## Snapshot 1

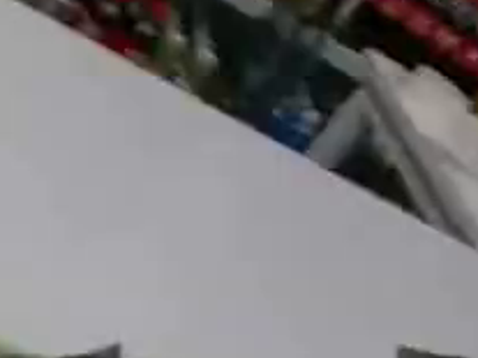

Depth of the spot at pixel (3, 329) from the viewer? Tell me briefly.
That's 0.34 metres.

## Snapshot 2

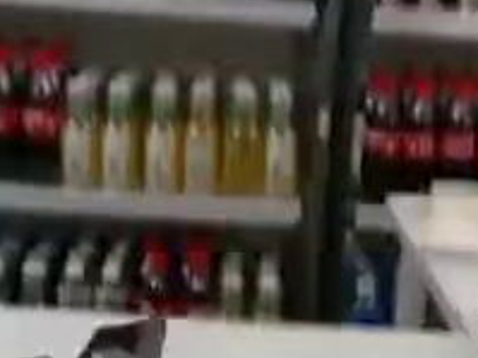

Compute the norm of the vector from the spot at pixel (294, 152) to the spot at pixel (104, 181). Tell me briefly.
Roughly 0.35 metres in a straight line.

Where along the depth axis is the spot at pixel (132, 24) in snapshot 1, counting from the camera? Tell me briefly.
Looks like 1.42 metres.

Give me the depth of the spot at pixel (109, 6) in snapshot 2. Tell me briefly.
Depth: 1.42 metres.

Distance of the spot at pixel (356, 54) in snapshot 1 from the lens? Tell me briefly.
Depth: 1.44 metres.

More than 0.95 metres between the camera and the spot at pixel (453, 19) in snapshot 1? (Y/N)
Y.

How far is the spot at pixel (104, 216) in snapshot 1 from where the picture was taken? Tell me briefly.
Maybe 0.45 metres.

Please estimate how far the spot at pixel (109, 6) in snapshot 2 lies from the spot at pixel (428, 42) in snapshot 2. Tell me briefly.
It comes to 0.66 metres.

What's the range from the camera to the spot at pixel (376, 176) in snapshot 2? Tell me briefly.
It's about 1.46 metres away.

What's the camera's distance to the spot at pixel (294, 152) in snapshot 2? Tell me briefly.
Close to 1.45 metres.

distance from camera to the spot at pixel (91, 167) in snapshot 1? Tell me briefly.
Roughly 0.49 metres.

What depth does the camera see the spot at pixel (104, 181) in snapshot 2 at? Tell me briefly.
Around 1.47 metres.

